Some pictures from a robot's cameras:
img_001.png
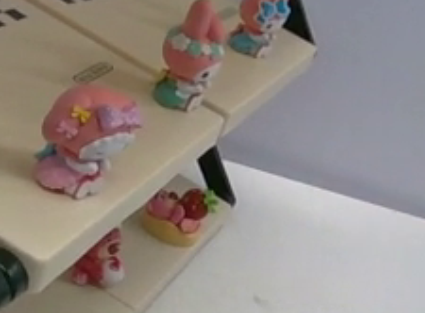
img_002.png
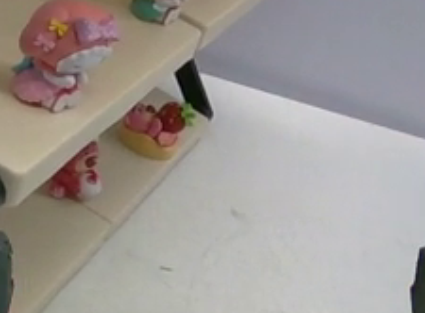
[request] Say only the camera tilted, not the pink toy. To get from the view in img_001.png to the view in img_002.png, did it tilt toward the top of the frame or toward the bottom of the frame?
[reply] toward the bottom of the frame
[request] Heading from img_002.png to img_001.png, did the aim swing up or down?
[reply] up
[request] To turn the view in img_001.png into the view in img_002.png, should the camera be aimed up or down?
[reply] down
